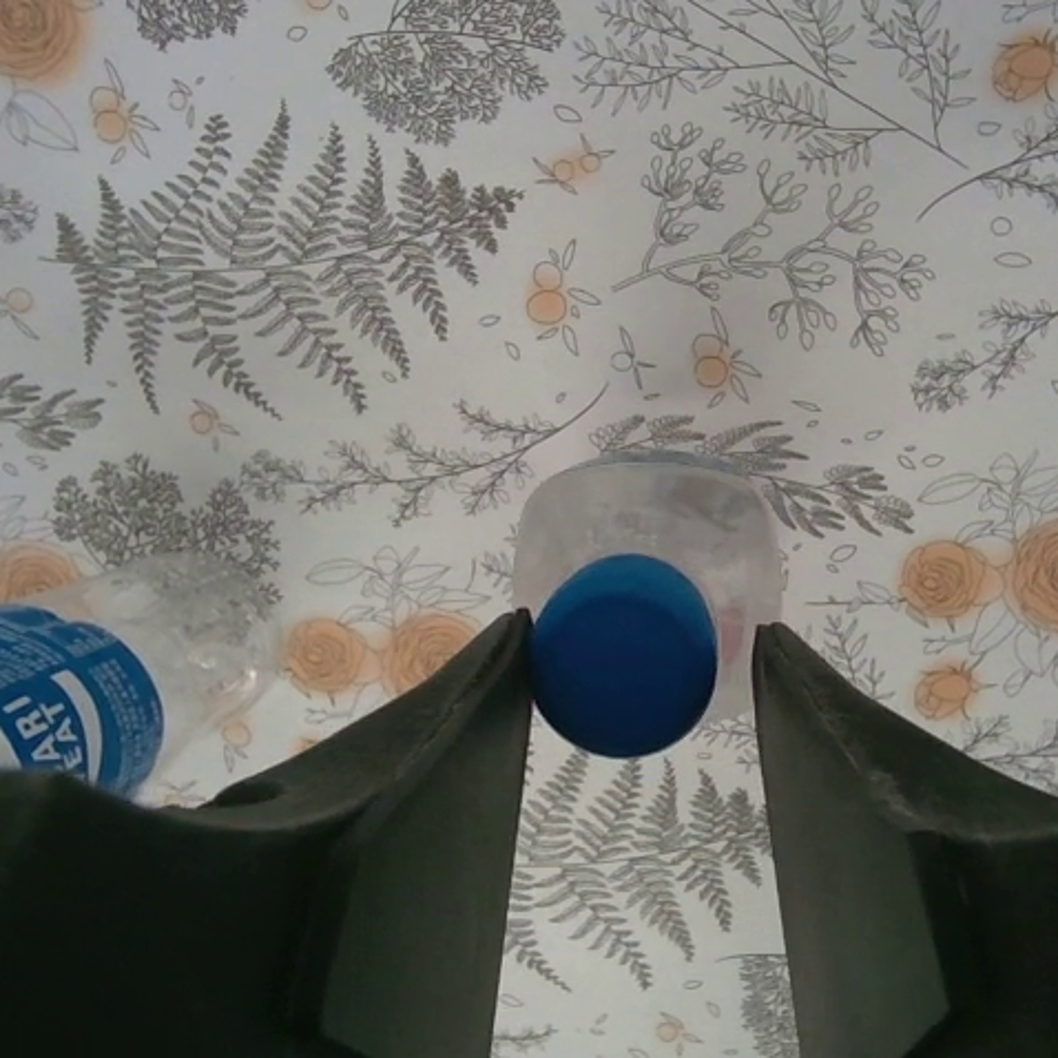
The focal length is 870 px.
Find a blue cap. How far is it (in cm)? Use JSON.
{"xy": [627, 654], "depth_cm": 13.4}
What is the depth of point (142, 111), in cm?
28.3
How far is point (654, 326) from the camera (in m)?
0.286
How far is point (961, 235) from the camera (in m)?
0.278
